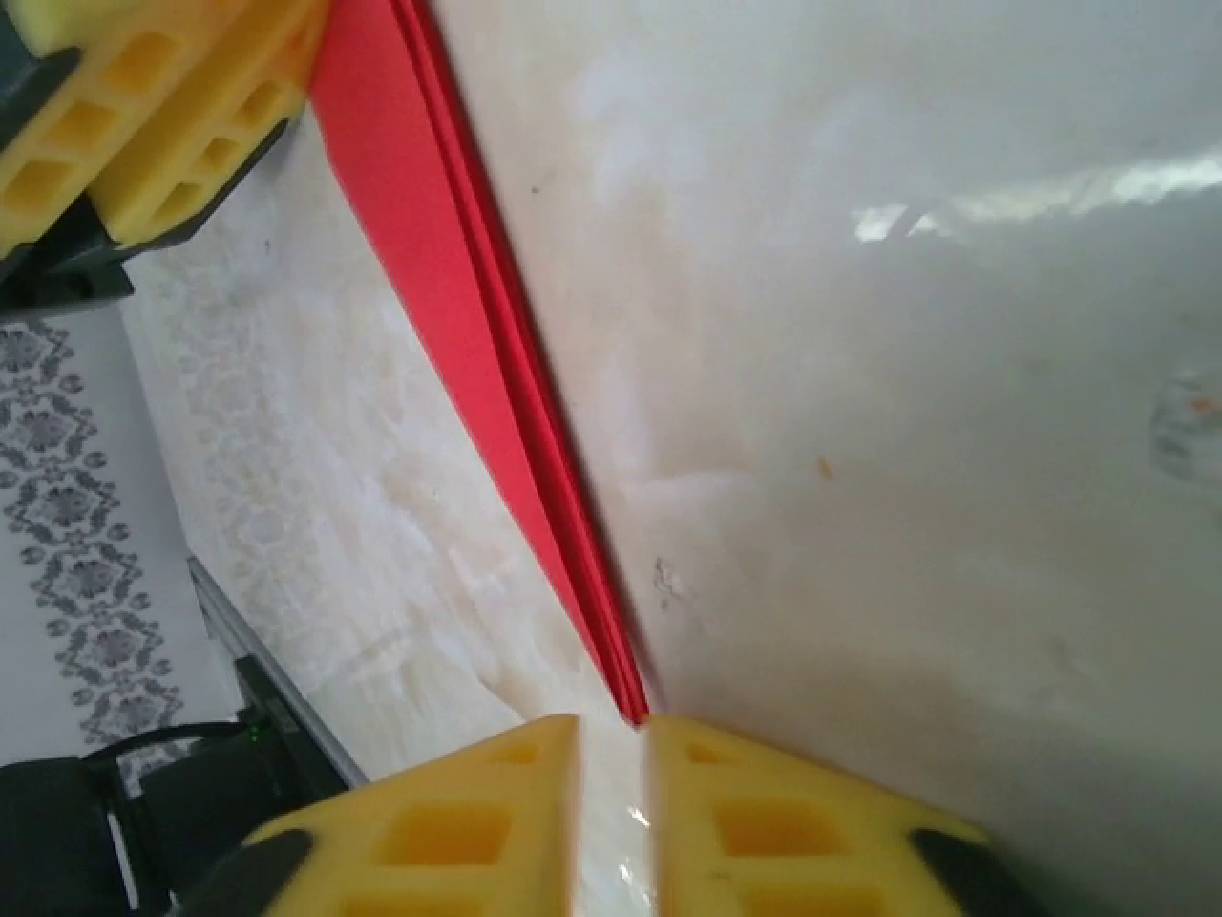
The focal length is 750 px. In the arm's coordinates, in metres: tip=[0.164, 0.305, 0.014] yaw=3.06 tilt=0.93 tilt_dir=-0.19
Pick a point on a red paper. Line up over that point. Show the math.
Red paper: pixel (388, 104)
Going straight down, the gripper lands at: (647, 734)
Offset right in the image ≈ -0.054 m
Offset up in the image ≈ 0.077 m
Image right, in the arm's axes = (cos(yaw), sin(yaw)) = (cos(3.06), sin(3.06)) = (-0.997, 0.082)
Image up, in the arm's axes = (-sin(yaw), cos(yaw)) = (-0.082, -0.997)
Move = offset right × image right + offset up × image up = -0.054 × (-0.997, 0.082) + 0.077 × (-0.082, -0.997) = (0.048, -0.081) m
New position = tip + move = (0.164, 0.305) + (0.048, -0.081) = (0.212, 0.224) m
Length of the move = √(0.048² + (-0.081)²) = 0.094 m
Already lined up (within 0.02 m)? 0.094 ≥ 0.02, so no
